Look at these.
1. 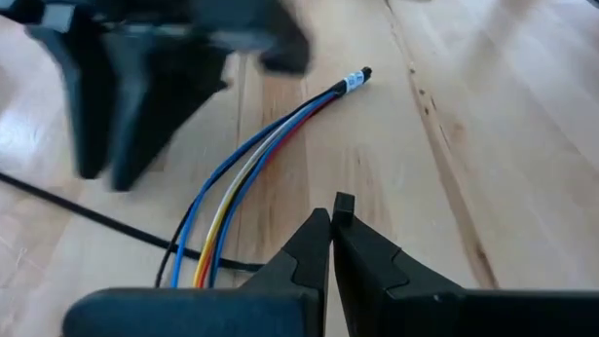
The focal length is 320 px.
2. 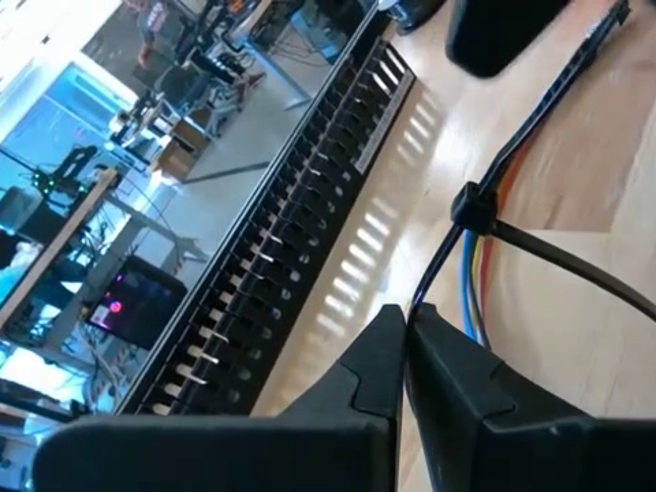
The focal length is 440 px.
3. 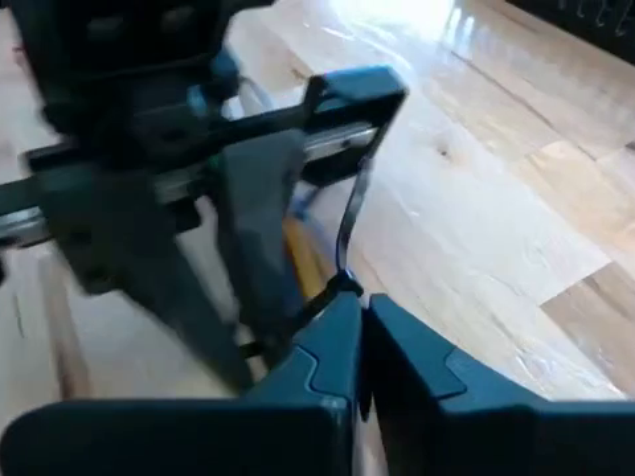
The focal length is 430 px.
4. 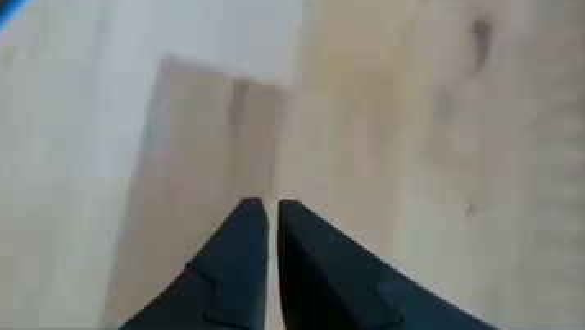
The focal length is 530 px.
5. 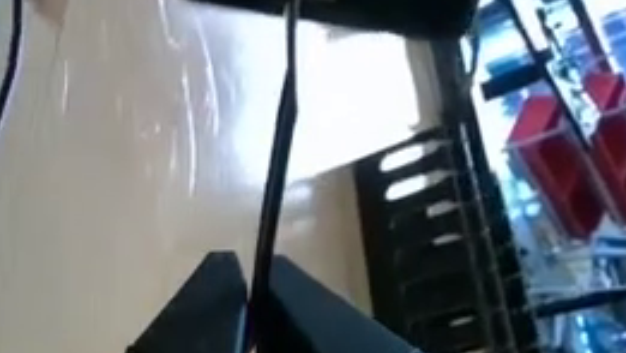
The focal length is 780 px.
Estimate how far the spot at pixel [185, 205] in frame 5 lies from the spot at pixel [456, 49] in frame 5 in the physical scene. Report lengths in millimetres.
359
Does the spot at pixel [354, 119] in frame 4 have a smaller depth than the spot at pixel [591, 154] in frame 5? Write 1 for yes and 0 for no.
1
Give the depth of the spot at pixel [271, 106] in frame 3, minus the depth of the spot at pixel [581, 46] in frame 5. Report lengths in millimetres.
-3408
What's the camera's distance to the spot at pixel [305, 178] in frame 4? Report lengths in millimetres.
176
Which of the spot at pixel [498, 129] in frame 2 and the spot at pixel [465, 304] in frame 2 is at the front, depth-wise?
spot at pixel [465, 304] in frame 2
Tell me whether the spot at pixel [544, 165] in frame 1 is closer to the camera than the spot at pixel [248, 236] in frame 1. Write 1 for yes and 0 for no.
0
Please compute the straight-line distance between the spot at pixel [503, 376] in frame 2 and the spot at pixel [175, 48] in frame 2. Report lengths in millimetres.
3914
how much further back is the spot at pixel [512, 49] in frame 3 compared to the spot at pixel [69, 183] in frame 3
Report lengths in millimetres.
165
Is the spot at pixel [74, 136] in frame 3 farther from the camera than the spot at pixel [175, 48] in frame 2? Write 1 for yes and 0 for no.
0
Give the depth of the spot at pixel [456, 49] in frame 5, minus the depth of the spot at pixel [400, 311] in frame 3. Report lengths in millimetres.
442
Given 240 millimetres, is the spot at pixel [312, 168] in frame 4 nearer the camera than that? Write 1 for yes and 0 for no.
1
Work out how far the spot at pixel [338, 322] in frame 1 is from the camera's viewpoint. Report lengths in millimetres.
140
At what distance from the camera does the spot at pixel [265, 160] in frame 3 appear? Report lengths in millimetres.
133
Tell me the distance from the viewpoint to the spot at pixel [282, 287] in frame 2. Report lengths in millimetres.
297
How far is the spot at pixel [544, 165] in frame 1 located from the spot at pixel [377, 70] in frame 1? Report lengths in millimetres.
135
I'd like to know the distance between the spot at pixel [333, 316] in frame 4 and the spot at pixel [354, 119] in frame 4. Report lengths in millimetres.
120
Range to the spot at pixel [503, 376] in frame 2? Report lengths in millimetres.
67
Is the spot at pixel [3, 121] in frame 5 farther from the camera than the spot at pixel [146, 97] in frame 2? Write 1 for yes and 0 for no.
0
